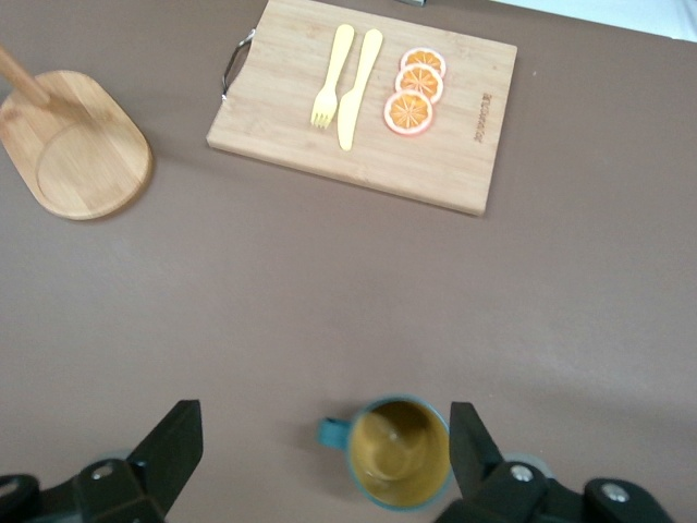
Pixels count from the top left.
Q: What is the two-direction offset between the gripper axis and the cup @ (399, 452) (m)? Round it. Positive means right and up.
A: 0.05, -0.13
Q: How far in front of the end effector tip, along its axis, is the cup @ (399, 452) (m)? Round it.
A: 0.21
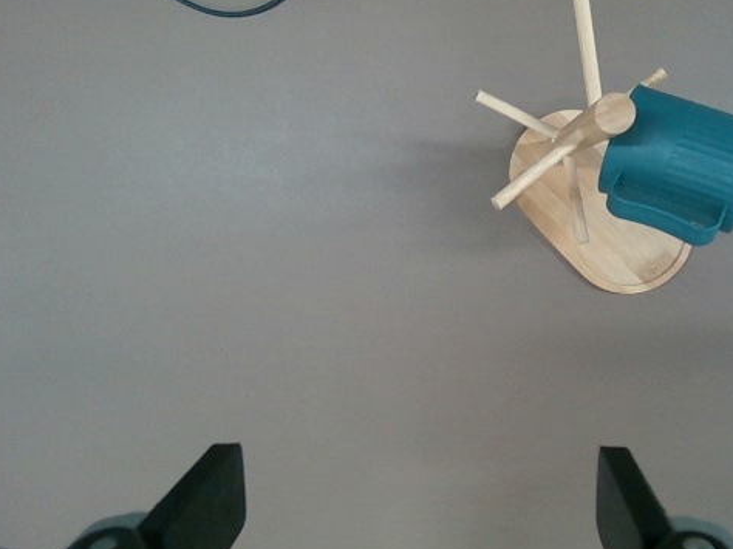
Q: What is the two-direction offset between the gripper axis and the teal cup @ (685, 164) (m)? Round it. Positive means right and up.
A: 0.15, 0.10
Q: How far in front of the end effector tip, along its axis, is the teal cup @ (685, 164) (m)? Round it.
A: 0.22
